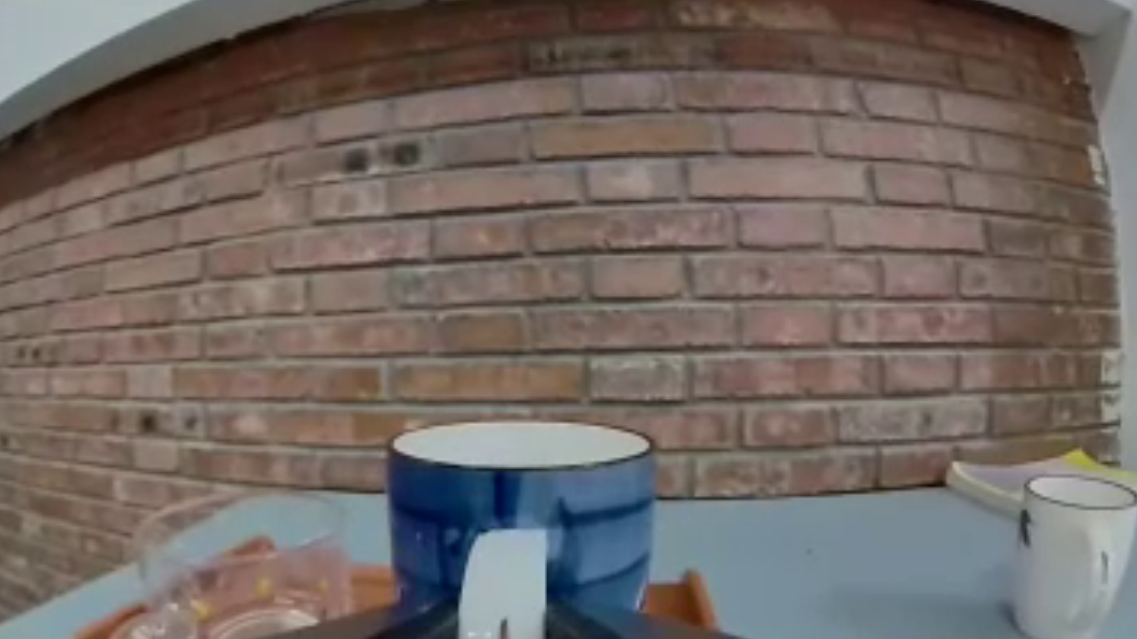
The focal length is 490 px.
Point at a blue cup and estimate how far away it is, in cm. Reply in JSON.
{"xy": [570, 479], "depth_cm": 11.9}
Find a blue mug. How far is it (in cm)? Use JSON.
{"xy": [505, 514], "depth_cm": 11.7}
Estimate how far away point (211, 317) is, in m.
0.65
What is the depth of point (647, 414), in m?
0.55
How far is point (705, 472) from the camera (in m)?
0.54
